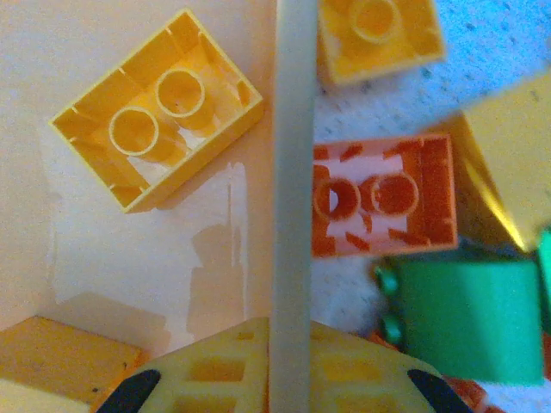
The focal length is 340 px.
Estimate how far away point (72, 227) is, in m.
0.111
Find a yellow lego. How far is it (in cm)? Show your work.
Location: (176, 102)
Opposite edges: (93, 171), (228, 58)
Size in pixels = sqrt((228 - 93)^2 + (171 - 58)^2) = 176 px
Actual size: about 4.9 cm
Depth = focal length * actual size / size in pixels = 340 * 4.9 / 176 = 9.5 cm
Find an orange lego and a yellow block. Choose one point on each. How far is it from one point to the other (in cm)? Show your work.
Orange lego: pixel (383, 198), depth: about 10.1 cm
Yellow block: pixel (502, 135), depth: about 8.4 cm
Offset across the image: about 2.9 cm
Depth offset = 10.1 - 8.4 = 1.7 cm
Total distance = sqrt(offset across the image^2 + depth offset^2) = sqrt(2.9^2 + 1.7^2) = 3.4 cm
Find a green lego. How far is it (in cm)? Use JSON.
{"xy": [466, 314], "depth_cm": 8.7}
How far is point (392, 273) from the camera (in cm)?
10.5
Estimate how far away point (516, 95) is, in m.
0.084
